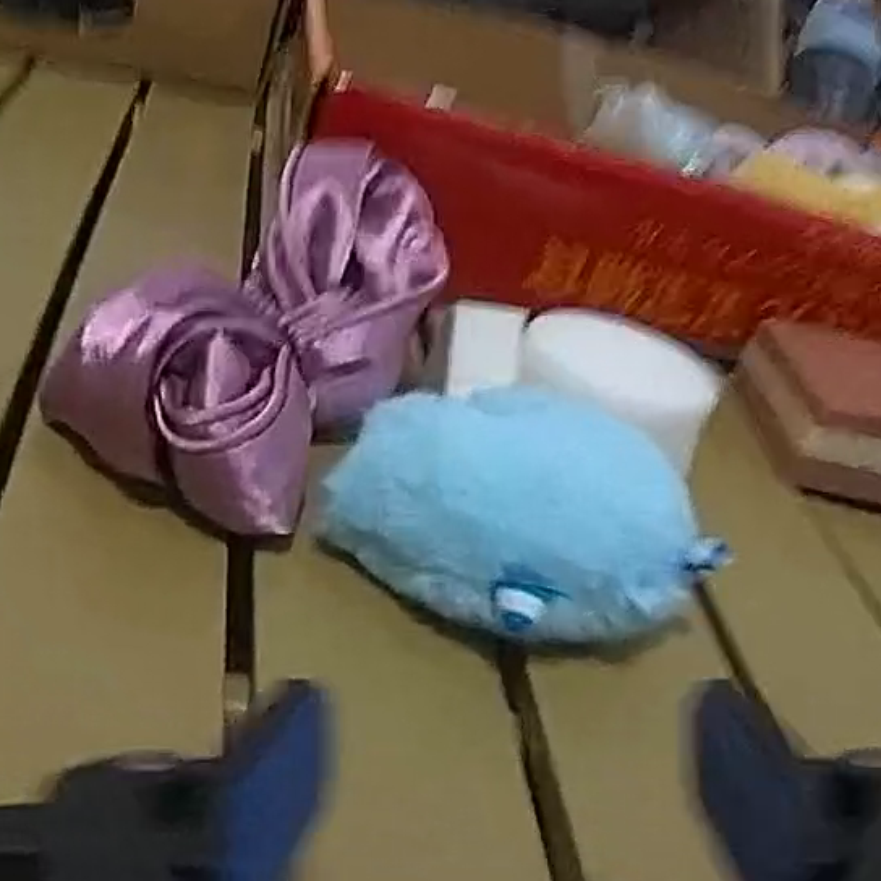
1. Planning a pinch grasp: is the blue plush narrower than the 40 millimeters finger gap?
no
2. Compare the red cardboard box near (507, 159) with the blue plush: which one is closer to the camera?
the blue plush
